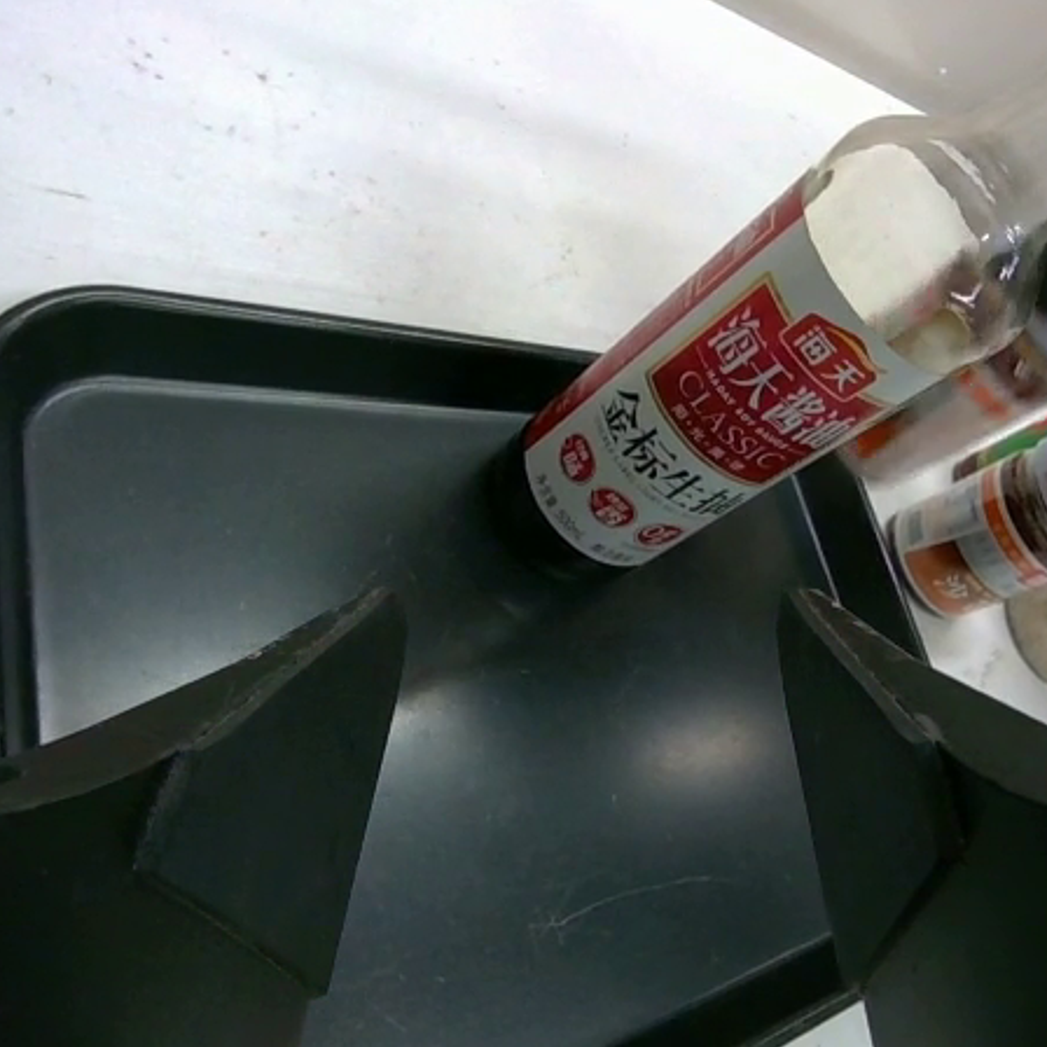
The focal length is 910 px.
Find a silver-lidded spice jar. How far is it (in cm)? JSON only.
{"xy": [1008, 524], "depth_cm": 40.9}
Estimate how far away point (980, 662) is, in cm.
46.8
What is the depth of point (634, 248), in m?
0.44
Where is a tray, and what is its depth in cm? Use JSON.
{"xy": [239, 519], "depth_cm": 26.2}
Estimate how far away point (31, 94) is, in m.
0.28
